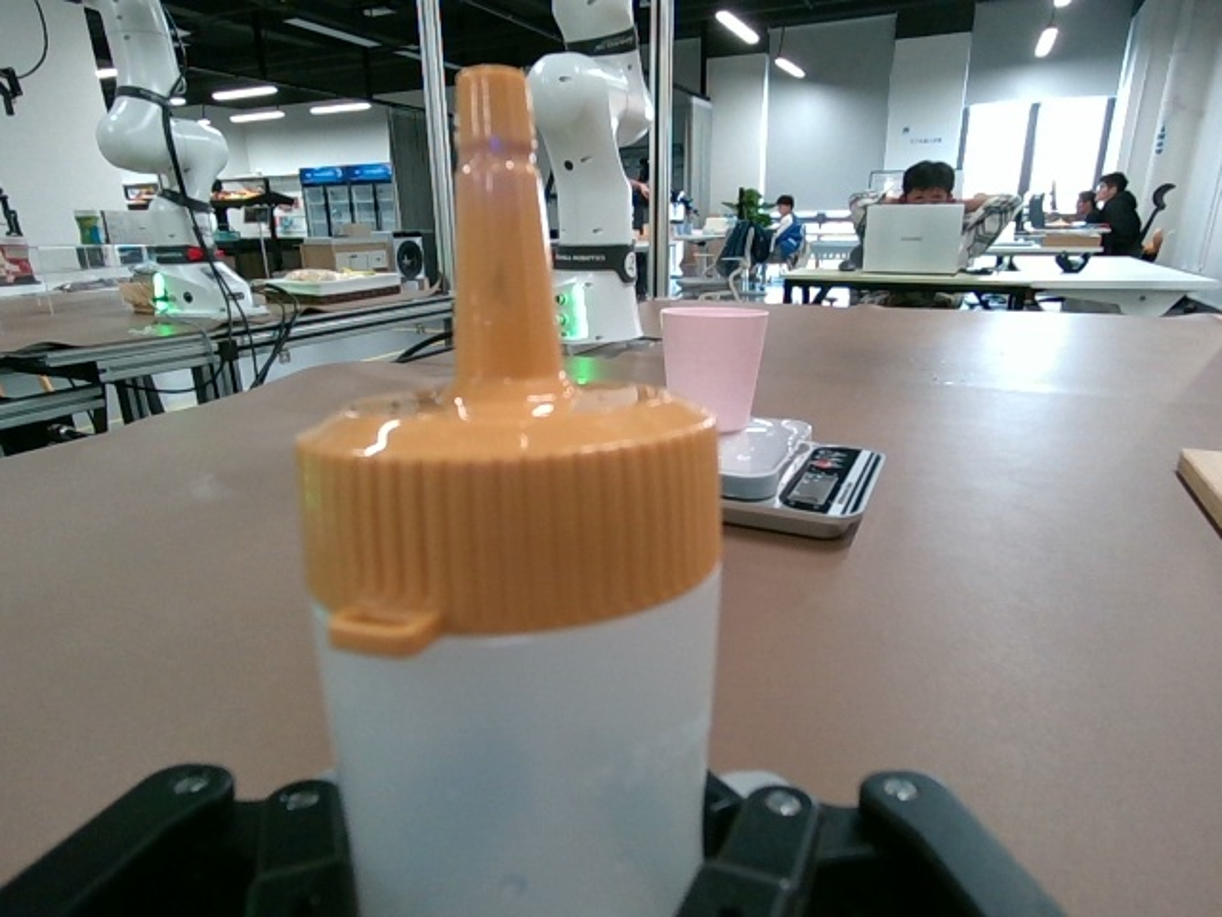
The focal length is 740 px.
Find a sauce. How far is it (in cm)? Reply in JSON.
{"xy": [512, 631], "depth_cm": 7.7}
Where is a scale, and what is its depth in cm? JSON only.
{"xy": [799, 476], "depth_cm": 48.9}
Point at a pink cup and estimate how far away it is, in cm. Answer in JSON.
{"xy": [715, 367], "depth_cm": 50.3}
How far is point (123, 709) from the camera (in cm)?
29.2
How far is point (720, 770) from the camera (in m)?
0.257
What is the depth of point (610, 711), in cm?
8.2
